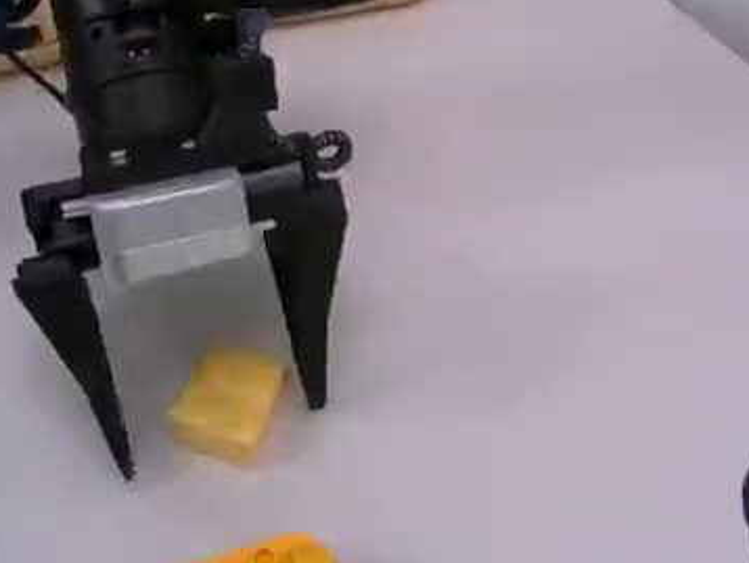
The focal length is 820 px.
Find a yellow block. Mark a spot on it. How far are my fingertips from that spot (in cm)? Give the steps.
Where the fingertips would meet: pixel (366, 474), depth ≈ 9.5 cm
Yellow block: pixel (220, 413), depth ≈ 29.9 cm
Ahead = object depth - fingertip depth = 29.9 - 9.5 = 20.4 cm
Right of the fingertips ≈ -5.2 cm
Down from the fingertips ≈ 5.3 cm
Total distance = sqrt(ahead^2 + right^2 + down^2) = sqrt(20.4^2 + (-5.2)^2 + 5.3^2) = 21.7 cm
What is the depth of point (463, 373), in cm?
34.4
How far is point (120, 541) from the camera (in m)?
0.280
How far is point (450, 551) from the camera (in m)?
0.288
